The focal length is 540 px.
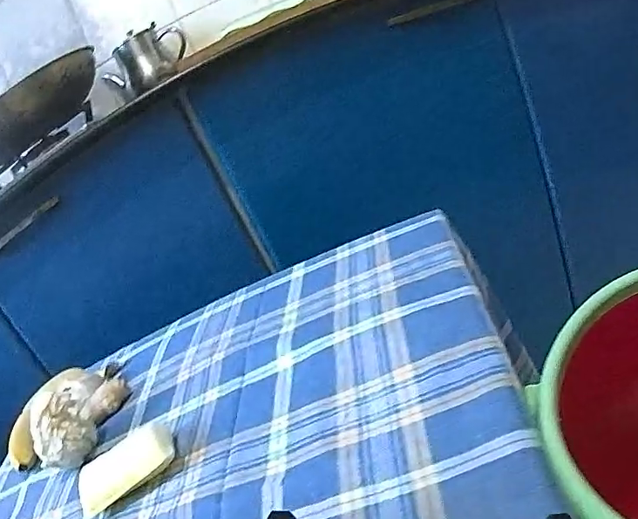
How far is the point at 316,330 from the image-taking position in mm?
410

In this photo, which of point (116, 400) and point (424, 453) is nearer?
point (424, 453)

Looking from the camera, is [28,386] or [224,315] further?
[28,386]

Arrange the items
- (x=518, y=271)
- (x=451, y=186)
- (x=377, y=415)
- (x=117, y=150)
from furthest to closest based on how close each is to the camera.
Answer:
(x=518, y=271) → (x=451, y=186) → (x=117, y=150) → (x=377, y=415)

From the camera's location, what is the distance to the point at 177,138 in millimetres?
701

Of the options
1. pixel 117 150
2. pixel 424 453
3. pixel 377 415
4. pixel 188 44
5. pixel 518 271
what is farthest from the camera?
pixel 188 44

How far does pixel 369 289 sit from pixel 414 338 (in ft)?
0.318

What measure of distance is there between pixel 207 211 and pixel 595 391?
57.1 centimetres

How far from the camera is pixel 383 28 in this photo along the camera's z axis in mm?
709

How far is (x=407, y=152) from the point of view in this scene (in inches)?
30.55

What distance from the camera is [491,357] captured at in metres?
0.295

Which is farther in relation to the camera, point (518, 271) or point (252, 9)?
point (252, 9)

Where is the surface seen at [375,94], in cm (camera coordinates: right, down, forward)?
(7.1, -23.7, 73.9)

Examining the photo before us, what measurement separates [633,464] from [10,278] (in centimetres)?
80.0

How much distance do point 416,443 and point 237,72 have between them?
0.577 meters

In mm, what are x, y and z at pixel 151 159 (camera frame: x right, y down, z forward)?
(-229, -143, 701)

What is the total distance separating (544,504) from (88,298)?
2.271 ft

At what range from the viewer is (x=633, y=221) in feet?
2.976

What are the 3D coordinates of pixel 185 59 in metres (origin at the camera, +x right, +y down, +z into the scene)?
(-0.190, -0.279, 0.688)

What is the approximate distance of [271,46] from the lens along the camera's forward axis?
2.258 ft

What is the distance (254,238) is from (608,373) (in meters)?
0.549

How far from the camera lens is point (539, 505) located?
0.641ft

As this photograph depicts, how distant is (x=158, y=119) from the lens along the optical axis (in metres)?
0.688
